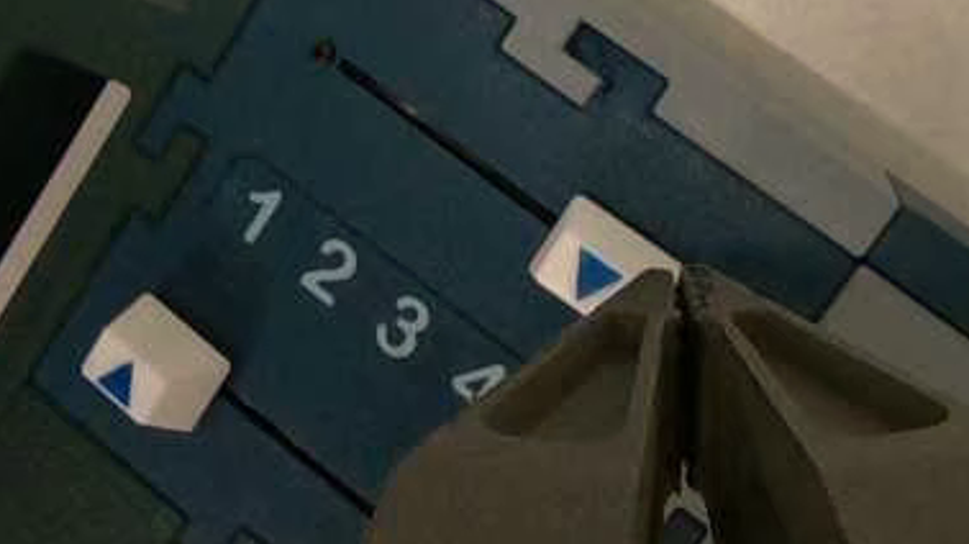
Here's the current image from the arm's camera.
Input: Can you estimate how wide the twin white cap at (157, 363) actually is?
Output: about 2.1cm
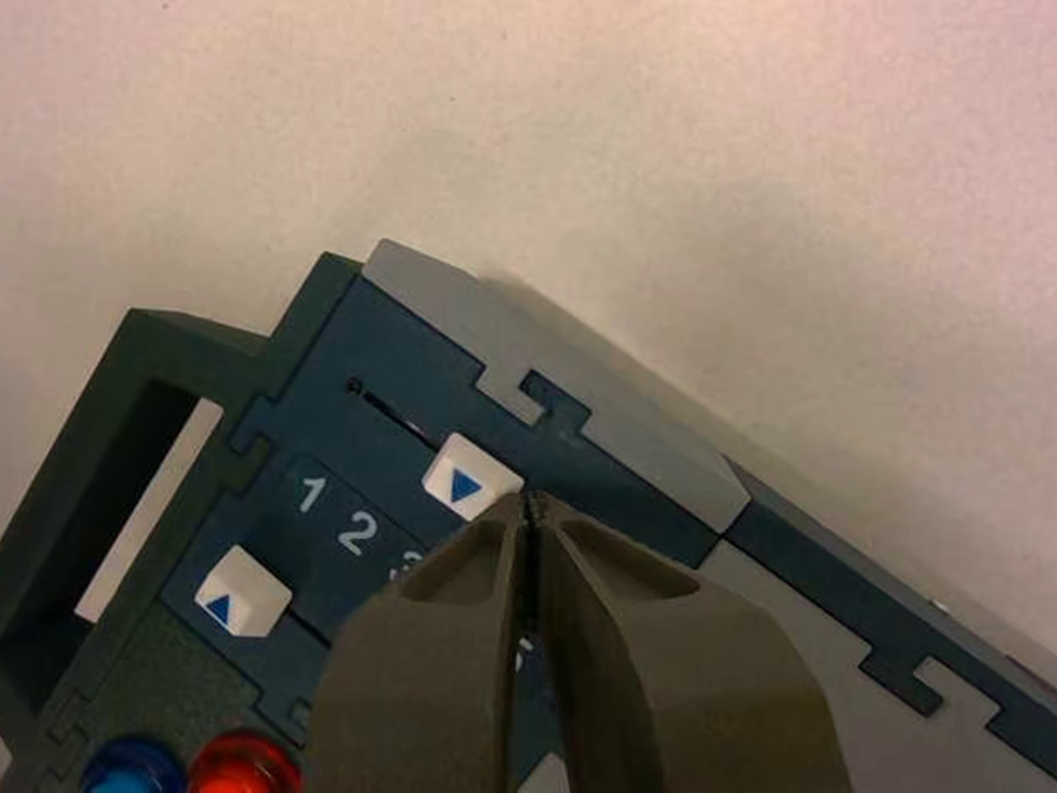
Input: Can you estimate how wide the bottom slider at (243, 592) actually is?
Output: about 2.0cm
